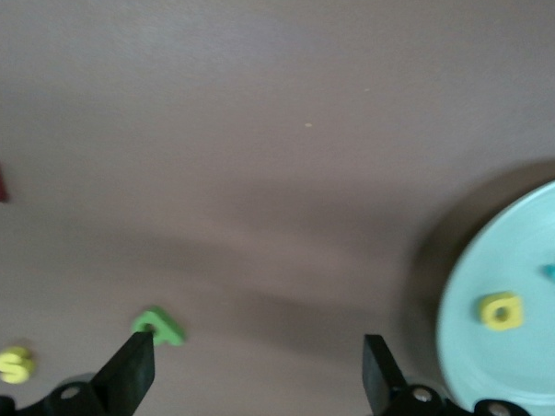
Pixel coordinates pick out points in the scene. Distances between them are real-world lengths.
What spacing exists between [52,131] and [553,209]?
1.045ft

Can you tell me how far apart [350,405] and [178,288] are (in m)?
0.16

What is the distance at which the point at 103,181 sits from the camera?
9.03 inches

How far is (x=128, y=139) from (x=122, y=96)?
0.084ft

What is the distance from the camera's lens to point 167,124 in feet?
0.72

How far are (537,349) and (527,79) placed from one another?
0.610ft

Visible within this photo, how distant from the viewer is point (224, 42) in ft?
0.68

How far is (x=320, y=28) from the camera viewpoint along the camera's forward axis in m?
0.20

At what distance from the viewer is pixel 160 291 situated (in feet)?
0.81

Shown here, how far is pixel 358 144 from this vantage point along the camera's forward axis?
0.22 meters

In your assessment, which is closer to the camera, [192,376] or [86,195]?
[86,195]

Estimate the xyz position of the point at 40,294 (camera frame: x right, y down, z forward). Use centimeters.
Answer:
(-16.6, 6.0, 25.0)

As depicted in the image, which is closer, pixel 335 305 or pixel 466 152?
pixel 466 152

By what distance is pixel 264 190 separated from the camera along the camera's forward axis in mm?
228

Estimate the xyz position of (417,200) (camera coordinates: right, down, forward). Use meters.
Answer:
(0.090, -0.005, 0.227)

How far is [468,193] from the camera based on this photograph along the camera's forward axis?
0.23m

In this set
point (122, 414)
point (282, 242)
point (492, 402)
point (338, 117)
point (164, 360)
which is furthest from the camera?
point (164, 360)

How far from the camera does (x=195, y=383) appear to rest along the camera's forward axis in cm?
26.6

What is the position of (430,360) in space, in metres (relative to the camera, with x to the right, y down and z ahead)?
(0.112, 0.112, 0.255)

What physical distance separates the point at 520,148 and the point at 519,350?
14.4cm

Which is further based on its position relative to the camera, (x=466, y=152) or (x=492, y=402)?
(x=466, y=152)

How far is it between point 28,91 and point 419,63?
23.4cm

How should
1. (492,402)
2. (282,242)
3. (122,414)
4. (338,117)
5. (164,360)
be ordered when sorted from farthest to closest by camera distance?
(164,360)
(282,242)
(338,117)
(122,414)
(492,402)
